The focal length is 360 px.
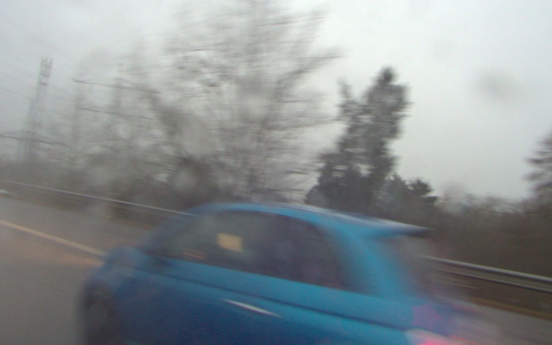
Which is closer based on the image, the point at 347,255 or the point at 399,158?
the point at 347,255

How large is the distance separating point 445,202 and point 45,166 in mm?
69617

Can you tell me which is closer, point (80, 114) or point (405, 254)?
point (405, 254)

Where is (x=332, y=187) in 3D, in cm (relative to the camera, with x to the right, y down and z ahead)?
(614, 157, 3922)

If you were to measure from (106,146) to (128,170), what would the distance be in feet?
15.6

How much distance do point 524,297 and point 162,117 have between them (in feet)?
60.9

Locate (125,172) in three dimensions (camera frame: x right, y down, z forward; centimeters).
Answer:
(-930, 3, 2272)

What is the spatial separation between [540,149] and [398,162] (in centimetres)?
1348

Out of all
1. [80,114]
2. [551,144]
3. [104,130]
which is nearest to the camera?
[80,114]

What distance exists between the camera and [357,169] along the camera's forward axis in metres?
43.4

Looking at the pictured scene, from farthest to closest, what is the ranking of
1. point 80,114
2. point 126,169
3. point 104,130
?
1. point 104,130
2. point 80,114
3. point 126,169

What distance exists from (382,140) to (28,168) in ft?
99.0

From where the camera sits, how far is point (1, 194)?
65.5 feet

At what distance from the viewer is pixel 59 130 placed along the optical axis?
2548cm

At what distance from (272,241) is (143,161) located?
896 inches

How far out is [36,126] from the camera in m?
26.6

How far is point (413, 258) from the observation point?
75.1 inches

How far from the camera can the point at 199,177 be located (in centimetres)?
2062

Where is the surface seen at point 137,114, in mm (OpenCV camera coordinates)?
(-10162, -4084, 27257)

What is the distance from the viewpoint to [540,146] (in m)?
36.1

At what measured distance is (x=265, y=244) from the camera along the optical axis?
226 cm

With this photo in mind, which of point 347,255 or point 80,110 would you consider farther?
point 80,110

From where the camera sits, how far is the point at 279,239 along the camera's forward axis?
2312mm
